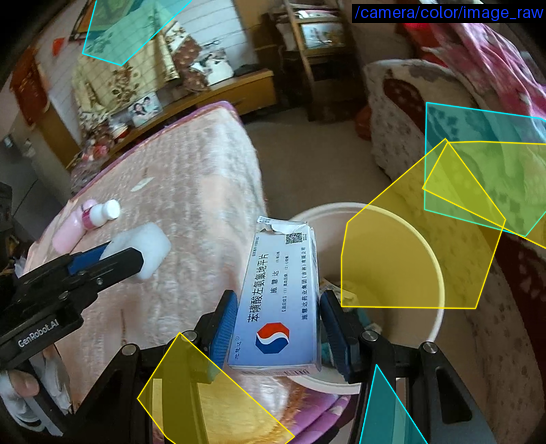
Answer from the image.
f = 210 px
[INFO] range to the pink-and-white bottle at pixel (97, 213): 330 millimetres
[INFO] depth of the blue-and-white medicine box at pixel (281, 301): 102 millimetres
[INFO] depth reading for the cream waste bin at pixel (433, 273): 227 millimetres
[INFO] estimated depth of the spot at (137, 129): 1209 millimetres
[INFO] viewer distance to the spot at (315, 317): 93 millimetres
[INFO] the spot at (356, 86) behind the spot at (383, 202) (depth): 281 millimetres
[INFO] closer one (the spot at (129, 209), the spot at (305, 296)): The spot at (305, 296)
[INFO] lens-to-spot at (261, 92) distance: 1211 millimetres
